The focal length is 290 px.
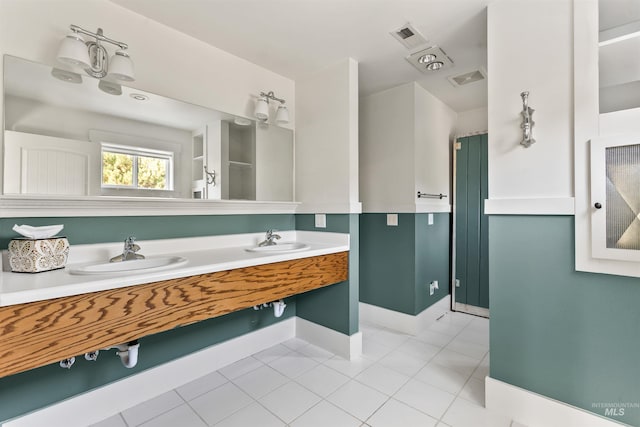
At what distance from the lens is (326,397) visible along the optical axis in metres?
1.75

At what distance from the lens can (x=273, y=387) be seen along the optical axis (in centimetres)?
186

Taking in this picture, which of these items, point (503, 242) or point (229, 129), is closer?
point (503, 242)

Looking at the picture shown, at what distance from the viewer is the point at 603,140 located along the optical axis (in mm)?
1336

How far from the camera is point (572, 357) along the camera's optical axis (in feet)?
4.66

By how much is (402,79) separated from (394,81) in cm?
8

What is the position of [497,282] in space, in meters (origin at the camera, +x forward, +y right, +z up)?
(1.64, 1.00, -0.39)

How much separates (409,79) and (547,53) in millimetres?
1243

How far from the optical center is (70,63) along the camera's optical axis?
1422 millimetres

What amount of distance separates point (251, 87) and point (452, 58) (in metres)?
1.57

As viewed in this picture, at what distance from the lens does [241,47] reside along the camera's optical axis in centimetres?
206

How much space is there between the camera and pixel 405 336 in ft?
8.67

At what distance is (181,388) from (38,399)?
689 mm

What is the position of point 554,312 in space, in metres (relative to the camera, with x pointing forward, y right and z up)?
(1.47, 1.19, -0.50)

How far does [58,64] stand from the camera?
1442mm

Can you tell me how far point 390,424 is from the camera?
152 cm

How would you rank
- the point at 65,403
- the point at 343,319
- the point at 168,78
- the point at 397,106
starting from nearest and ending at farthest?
the point at 65,403 → the point at 168,78 → the point at 343,319 → the point at 397,106

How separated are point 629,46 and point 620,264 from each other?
40.0 inches

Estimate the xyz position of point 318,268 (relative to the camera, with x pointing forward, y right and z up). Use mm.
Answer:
(2029, -10, -384)

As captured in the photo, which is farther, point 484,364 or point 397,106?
point 397,106

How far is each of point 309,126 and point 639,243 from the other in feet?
6.85

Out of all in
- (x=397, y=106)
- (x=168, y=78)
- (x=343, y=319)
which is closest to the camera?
(x=168, y=78)

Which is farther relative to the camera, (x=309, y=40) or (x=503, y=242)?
(x=309, y=40)
